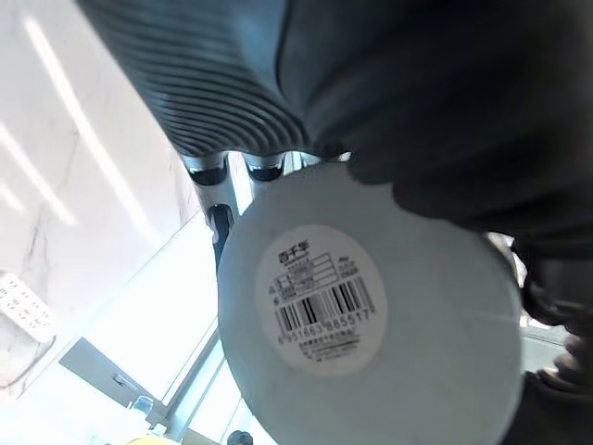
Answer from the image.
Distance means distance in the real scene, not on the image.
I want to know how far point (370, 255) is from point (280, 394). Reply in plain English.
About 2.0 inches.

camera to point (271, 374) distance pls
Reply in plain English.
Looks like 3.4 inches.

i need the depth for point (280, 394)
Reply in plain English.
The camera is 3.3 inches from point (280, 394).

